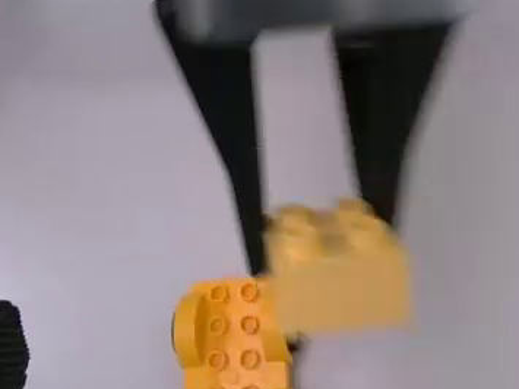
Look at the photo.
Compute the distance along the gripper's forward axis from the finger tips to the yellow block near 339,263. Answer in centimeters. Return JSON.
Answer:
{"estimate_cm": 3.8}
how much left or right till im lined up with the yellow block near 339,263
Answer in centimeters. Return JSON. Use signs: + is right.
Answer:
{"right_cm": 1.0}
